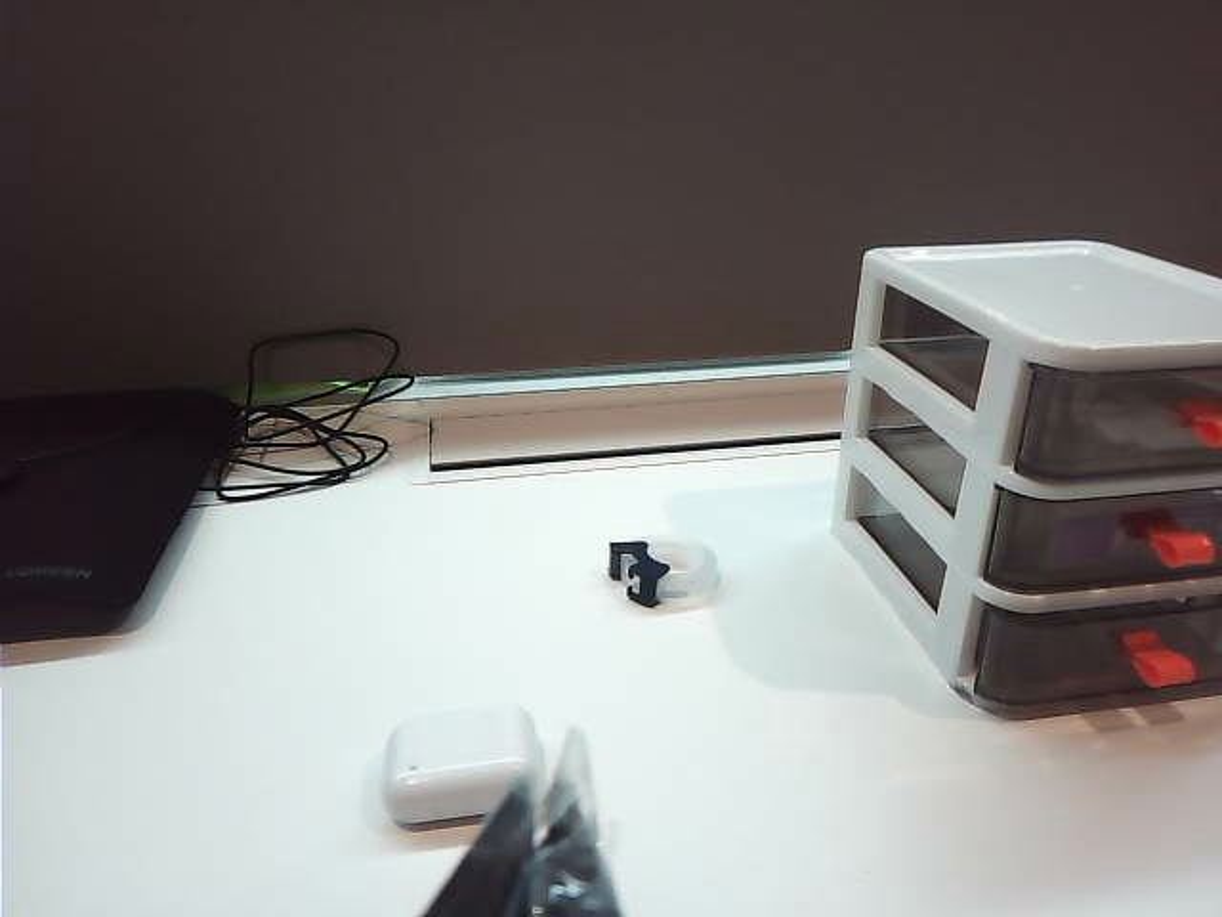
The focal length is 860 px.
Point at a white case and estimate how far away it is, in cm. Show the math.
Location: (461, 767)
Endpoints: (382, 776), (543, 758)
Span in pixels = √((543 − 382)² + (776 − 758)²) = 162 px
True span ≈ 5.7 cm
Distance from the camera = focal length × true span ÷ span in pixels = 860 × 5.7 ÷ 162 = 30.3 cm
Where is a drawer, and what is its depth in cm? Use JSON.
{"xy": [1108, 426], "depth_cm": 31.0}
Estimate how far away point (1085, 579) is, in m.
0.34
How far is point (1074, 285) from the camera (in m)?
0.37
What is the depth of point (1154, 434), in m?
0.31
